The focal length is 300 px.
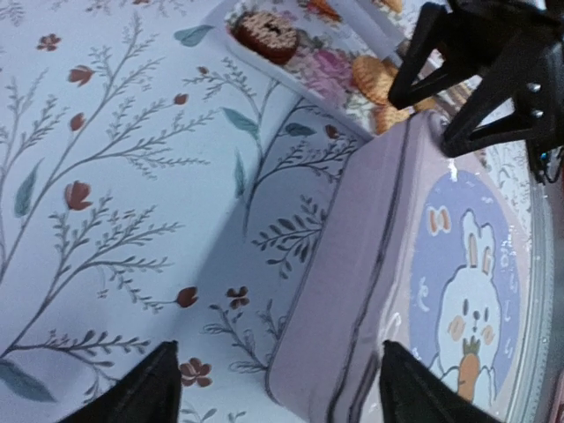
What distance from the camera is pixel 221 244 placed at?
0.153m

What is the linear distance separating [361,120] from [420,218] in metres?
0.117

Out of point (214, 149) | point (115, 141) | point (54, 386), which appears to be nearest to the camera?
point (54, 386)

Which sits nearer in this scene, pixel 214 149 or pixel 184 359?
pixel 184 359

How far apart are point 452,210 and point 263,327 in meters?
0.120

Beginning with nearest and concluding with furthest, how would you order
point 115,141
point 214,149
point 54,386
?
point 54,386 < point 115,141 < point 214,149

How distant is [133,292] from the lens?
0.418ft

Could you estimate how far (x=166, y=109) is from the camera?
0.515 ft

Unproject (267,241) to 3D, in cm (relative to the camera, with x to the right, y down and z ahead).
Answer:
(-0.6, 1.8, 16.4)

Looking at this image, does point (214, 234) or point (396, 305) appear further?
point (214, 234)

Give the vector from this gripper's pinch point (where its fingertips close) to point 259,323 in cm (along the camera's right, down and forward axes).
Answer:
(-1.1, 0.9, 5.7)

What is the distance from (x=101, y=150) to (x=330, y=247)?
133 millimetres

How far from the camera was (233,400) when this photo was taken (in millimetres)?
133

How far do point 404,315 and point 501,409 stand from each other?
0.157 meters

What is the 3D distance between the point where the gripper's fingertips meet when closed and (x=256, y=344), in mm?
58

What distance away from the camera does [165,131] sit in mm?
154

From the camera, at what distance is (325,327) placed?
0.409ft

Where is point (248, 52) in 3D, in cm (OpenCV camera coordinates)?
(-1.9, -9.9, 17.5)

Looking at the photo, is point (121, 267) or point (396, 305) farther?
point (121, 267)

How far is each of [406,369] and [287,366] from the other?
0.075m

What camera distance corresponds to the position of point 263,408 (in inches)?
5.42

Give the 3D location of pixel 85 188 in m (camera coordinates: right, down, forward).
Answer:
(-0.096, -0.010, 0.128)

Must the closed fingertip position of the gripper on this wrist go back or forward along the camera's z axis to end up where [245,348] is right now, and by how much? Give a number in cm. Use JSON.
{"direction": "forward", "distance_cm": 5.0}

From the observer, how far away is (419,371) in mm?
70

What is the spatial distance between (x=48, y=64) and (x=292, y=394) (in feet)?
0.730

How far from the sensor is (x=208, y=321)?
0.139 meters

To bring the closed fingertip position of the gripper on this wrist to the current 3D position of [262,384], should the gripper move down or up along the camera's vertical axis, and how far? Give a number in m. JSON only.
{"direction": "down", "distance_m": 0.043}
